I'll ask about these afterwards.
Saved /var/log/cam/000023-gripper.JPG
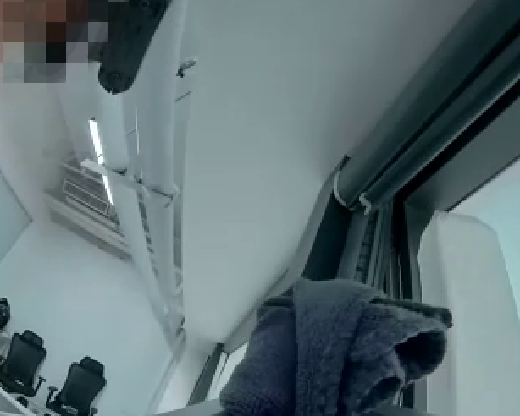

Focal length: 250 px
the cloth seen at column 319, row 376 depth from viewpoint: 2.7 inches
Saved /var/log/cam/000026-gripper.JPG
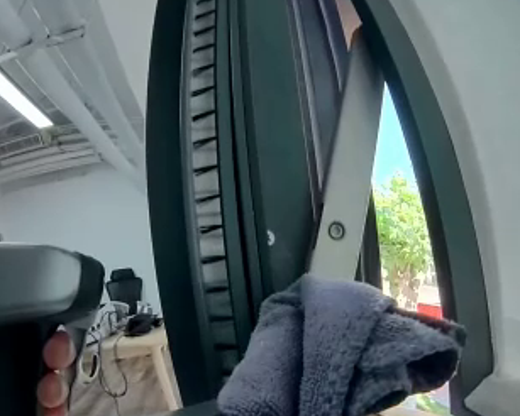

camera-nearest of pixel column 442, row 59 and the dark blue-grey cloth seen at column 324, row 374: the dark blue-grey cloth seen at column 324, row 374
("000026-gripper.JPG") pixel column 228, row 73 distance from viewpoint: 5.3 inches
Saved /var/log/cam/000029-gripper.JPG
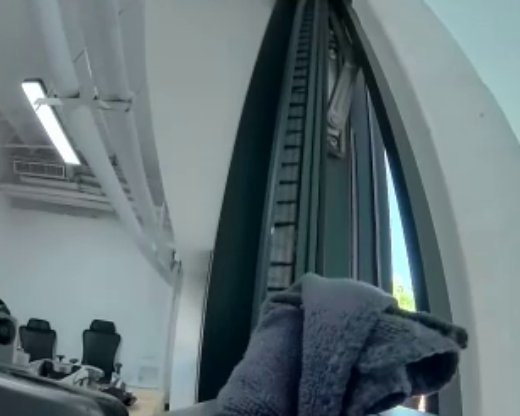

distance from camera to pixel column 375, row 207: 8.9 inches
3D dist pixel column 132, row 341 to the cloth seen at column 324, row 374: 150.7 inches
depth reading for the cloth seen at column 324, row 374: 2.4 inches
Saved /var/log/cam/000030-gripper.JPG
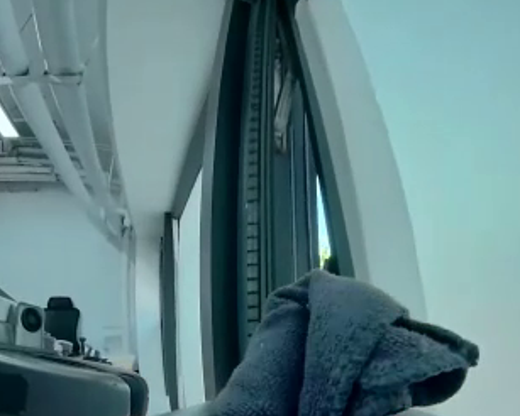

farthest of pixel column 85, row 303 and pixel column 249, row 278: pixel column 85, row 303
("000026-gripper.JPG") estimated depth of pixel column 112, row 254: 136.6 inches
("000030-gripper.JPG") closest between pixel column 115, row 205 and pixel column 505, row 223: pixel column 505, row 223
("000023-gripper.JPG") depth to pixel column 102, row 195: 133.2 inches
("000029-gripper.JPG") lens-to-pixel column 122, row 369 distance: 111.7 inches
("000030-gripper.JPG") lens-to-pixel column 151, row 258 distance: 104.1 inches
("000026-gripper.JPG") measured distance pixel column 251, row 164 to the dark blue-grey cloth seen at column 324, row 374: 3.8 inches
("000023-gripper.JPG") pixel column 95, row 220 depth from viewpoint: 142.0 inches
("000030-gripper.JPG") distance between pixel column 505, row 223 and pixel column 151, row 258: 113.0 inches
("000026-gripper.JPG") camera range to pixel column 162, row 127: 6.1 inches
